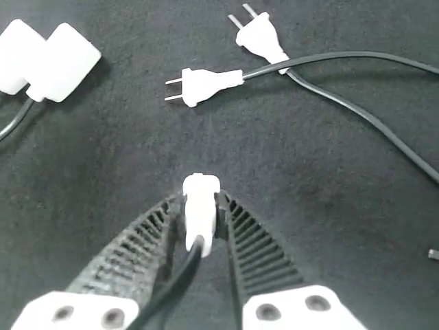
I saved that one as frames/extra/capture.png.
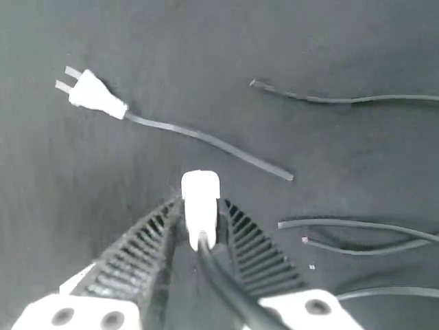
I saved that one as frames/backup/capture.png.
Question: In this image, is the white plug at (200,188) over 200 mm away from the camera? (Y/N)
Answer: N

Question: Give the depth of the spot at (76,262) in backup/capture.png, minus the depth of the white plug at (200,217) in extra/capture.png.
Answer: 109 mm

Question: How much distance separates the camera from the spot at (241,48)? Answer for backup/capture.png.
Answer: About 221 mm

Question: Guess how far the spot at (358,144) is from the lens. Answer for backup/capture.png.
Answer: About 210 mm

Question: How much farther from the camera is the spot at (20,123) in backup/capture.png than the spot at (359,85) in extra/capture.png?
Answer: 42 mm

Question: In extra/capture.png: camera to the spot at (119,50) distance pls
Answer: About 227 mm

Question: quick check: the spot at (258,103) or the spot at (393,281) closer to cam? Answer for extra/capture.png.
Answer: The spot at (393,281)

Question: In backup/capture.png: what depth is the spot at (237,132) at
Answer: About 219 mm

